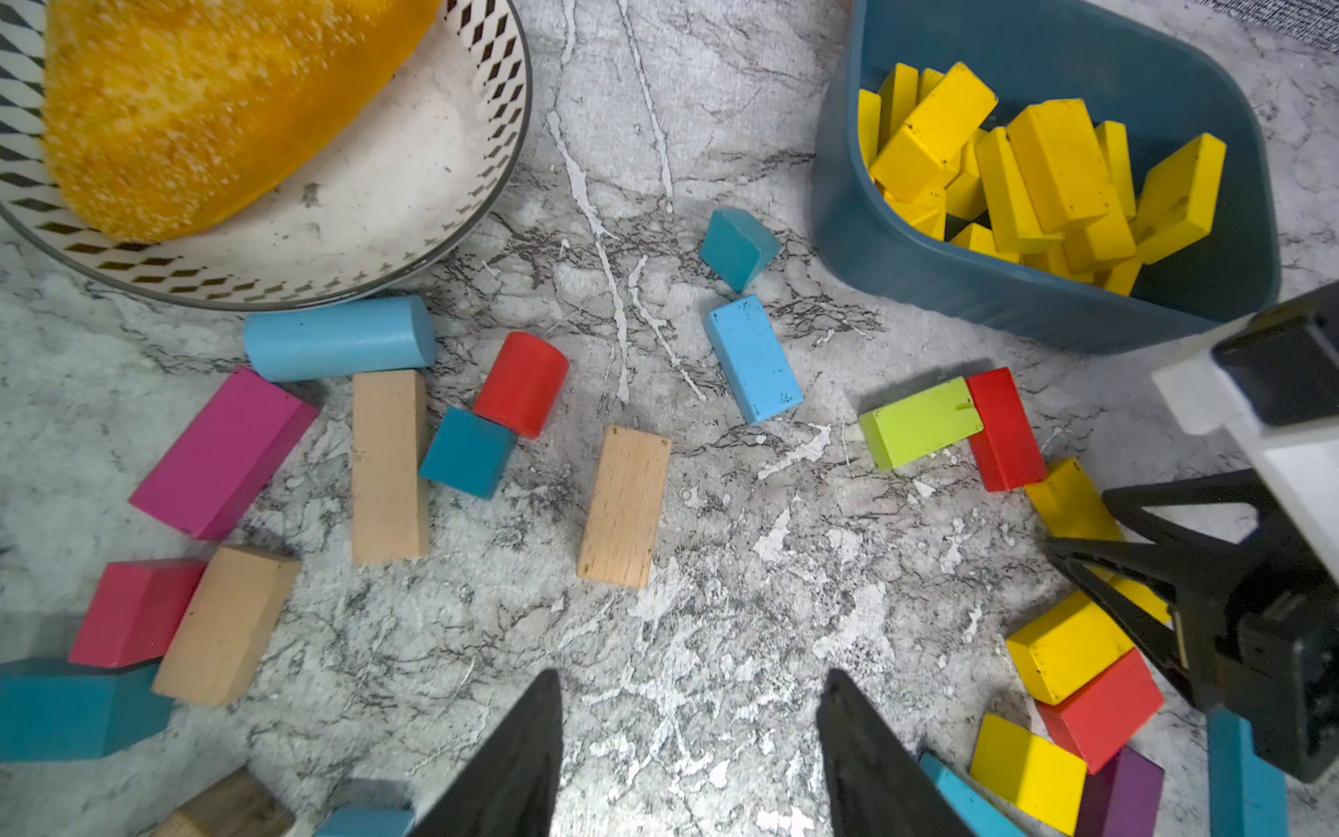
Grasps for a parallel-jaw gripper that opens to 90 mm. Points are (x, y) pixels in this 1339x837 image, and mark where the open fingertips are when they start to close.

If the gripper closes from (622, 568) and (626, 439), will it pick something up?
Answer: No

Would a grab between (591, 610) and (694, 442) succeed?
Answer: Yes

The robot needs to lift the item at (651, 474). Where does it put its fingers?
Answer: [[567, 494], [677, 517]]

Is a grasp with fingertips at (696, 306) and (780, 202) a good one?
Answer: No

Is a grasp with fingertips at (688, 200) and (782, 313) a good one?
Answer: Yes

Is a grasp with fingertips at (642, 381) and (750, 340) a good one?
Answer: No

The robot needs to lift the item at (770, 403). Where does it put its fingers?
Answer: [[704, 382], [789, 345]]

